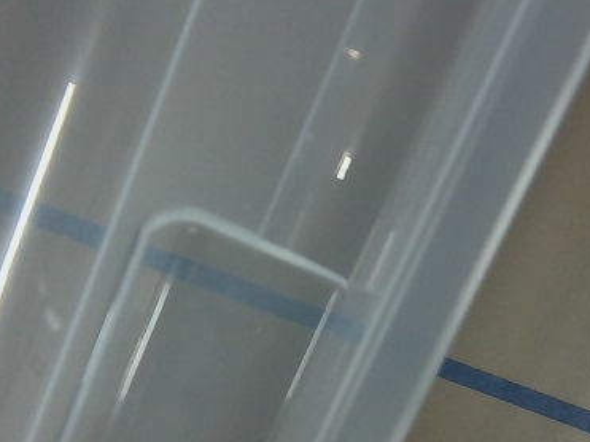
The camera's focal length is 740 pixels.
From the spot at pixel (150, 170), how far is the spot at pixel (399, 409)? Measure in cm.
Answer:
15.2 centimetres.
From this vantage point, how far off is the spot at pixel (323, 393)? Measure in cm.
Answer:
33.0 centimetres.
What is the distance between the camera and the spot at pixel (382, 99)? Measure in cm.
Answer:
30.5 centimetres.
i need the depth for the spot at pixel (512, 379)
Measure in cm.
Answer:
32.7 centimetres.
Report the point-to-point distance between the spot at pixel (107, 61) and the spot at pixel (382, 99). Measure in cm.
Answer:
11.1 centimetres.
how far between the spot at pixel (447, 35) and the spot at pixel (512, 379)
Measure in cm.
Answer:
15.4 centimetres.
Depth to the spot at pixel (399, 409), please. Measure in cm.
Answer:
33.1 centimetres.
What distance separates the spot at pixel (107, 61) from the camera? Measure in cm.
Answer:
30.4 centimetres.
